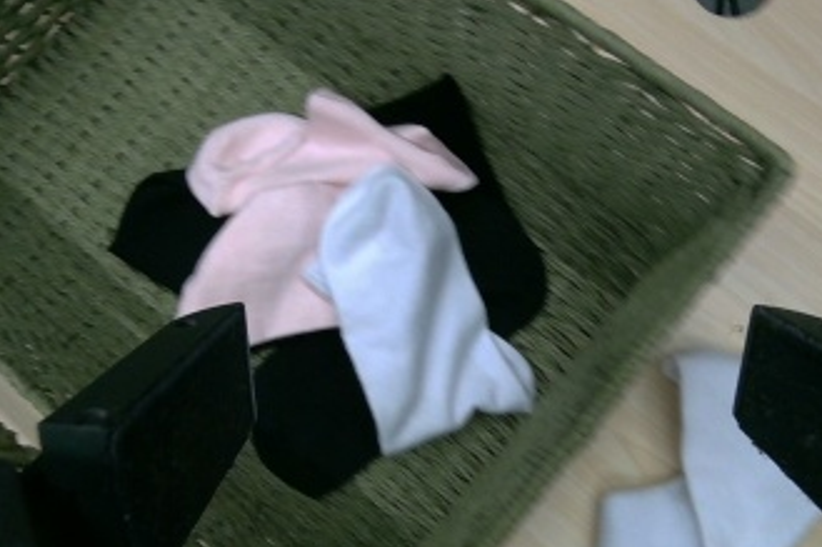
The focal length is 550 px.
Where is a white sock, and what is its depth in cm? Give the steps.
Position in the image: (438, 370)
Edge pixels: (357, 183), (462, 423)
Size in the image = sqrt((462 - 357)^2 + (423 - 183)^2) = 262 px
Actual size ≈ 13.1 cm
Depth = focal length * actual size / size in the image = 550 * 13.1 / 262 = 27.5 cm
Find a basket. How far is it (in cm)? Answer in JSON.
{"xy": [81, 83], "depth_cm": 33.3}
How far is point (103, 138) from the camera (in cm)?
32.8
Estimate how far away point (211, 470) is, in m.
0.078
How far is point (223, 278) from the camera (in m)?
0.272
